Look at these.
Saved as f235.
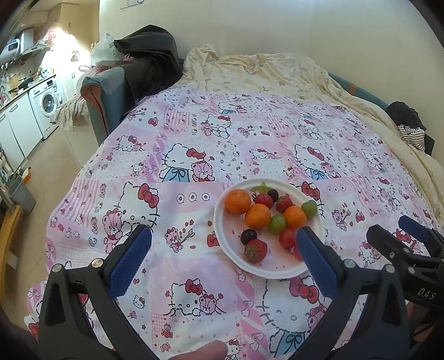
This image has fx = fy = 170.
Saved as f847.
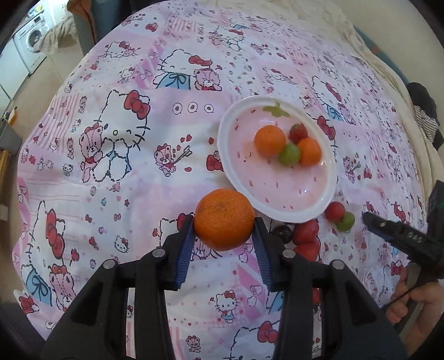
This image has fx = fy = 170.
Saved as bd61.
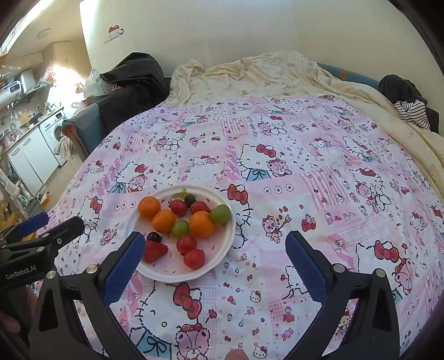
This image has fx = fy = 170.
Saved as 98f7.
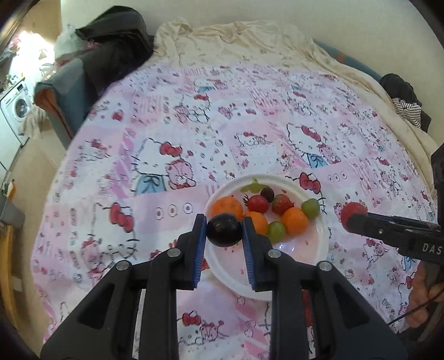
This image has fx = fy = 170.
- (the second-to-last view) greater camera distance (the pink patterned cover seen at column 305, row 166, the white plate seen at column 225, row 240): The pink patterned cover
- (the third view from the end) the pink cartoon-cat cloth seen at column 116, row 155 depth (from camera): 7.3 inches
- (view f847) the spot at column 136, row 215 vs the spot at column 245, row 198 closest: The spot at column 245, row 198
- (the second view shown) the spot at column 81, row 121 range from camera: 6.7 inches
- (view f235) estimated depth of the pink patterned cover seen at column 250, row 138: 18.2 inches
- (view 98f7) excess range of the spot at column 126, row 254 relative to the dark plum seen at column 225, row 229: 3.3 inches
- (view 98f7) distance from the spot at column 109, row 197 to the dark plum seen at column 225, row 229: 8.1 inches
